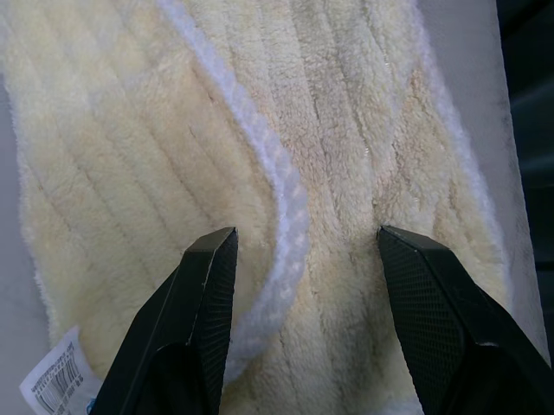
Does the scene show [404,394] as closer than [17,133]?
Yes

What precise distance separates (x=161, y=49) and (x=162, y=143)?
35 millimetres

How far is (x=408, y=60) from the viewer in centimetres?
10.6

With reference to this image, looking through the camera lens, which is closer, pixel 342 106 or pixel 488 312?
pixel 488 312

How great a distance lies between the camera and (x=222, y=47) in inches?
4.58

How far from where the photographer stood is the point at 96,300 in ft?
0.359

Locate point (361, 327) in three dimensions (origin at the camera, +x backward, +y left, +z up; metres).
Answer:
(-0.095, -0.024, -0.033)

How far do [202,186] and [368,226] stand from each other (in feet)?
0.173

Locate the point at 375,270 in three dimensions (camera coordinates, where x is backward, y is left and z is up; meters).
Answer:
(-0.098, -0.028, -0.018)

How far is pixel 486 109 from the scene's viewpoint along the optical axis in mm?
104

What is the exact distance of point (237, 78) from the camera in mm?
113

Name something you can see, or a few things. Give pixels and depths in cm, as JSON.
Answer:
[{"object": "whitish hem", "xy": [277, 181], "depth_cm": 10.6}, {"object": "white label", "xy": [56, 380], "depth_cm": 10.0}]

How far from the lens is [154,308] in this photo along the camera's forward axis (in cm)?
6.8

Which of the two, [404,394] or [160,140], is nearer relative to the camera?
[404,394]

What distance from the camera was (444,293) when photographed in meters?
0.066

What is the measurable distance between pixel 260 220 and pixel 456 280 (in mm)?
56

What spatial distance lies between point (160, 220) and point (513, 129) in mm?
113

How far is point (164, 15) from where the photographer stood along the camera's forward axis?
122 millimetres
